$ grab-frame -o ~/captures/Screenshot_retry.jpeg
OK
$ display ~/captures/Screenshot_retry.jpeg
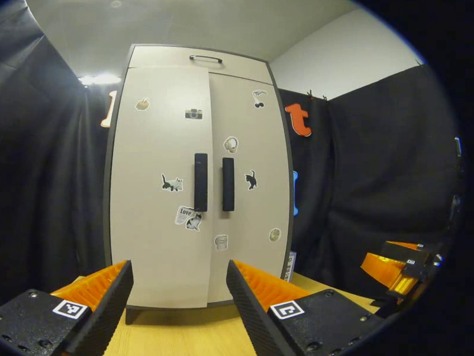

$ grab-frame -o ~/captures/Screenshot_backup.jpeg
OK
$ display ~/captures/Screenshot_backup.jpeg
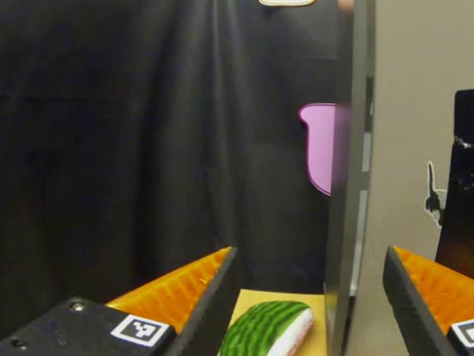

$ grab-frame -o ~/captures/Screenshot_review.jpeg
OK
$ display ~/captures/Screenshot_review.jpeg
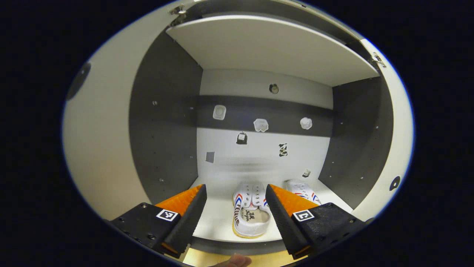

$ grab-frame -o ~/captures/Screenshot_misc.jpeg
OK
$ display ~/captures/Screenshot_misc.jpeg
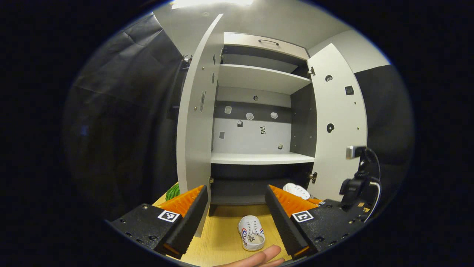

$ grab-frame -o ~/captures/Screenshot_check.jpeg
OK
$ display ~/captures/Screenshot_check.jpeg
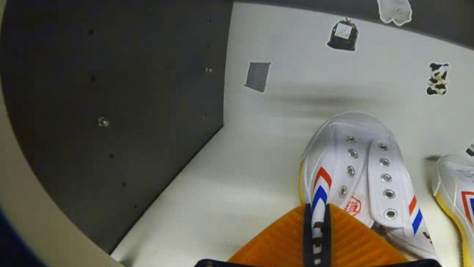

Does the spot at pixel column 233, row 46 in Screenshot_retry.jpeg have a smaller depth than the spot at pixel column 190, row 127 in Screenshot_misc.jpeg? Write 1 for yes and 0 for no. 0
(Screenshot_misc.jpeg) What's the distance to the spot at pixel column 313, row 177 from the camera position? 41.5 cm
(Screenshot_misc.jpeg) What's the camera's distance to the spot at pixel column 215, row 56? 27.9 cm
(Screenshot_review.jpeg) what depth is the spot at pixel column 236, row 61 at 28.5 cm
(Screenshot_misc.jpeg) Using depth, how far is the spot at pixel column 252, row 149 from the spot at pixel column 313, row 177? 40.7 cm
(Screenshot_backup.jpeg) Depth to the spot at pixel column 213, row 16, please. 84.1 cm
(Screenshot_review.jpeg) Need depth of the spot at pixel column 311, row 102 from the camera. 34.5 cm
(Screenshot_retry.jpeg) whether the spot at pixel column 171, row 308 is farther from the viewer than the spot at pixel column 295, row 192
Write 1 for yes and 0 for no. 0
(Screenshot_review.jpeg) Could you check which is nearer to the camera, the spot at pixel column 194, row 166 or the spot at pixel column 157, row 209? the spot at pixel column 157, row 209
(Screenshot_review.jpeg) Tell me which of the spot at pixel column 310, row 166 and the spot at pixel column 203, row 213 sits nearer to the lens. the spot at pixel column 203, row 213
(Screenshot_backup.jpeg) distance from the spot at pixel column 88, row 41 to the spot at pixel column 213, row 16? 51.9 cm
